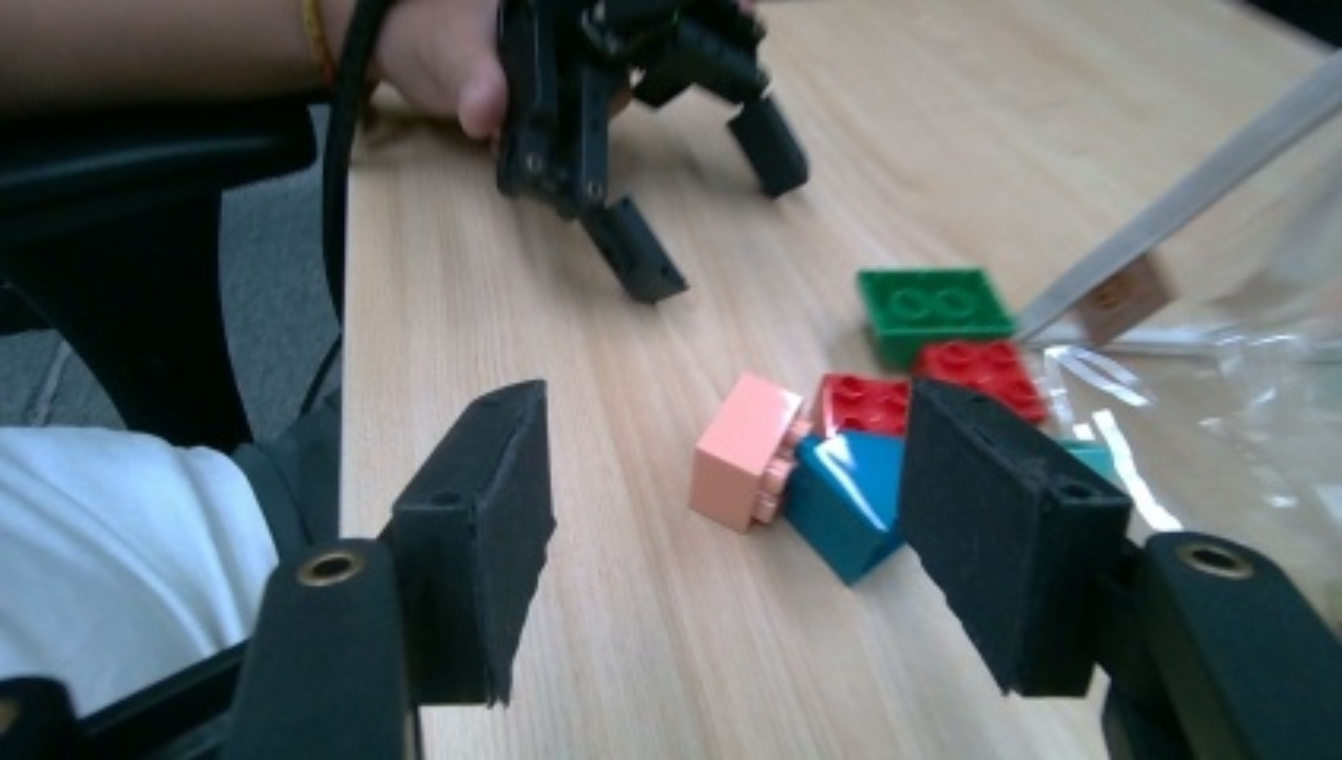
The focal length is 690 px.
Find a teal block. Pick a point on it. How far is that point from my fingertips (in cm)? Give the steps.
Where the fingertips would meet: pixel (724, 420), depth ≈ 11.2 cm
Teal block: pixel (840, 495), depth ≈ 17.7 cm
Forward = object depth - fingertip depth = 17.7 - 11.2 = 6.5 cm
Right of the fingertips ≈ 3.5 cm
Down from the fingertips ≈ 2.3 cm
Total distance = sqrt(forward^2 + right^2 + down^2) = sqrt(6.5^2 + 3.5^2 + 2.3^2) = 7.7 cm
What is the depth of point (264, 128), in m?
0.31
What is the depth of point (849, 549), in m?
0.18
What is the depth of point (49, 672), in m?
0.17
